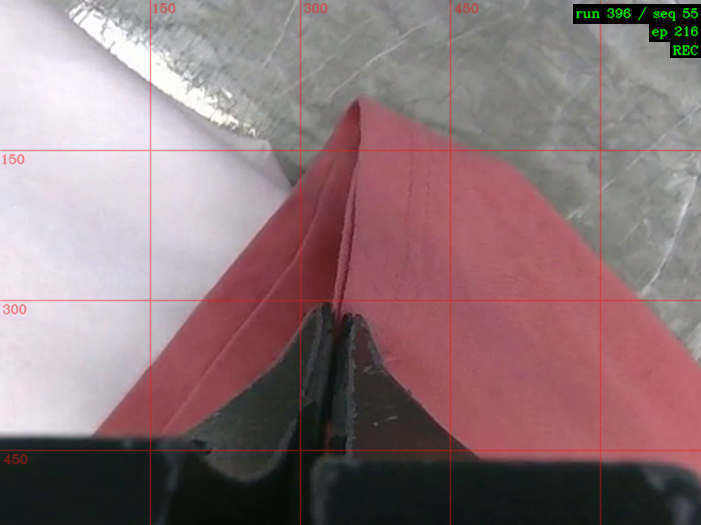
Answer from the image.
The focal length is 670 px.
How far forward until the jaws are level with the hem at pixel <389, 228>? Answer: 0.057 metres
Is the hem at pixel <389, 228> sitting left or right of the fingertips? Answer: Right
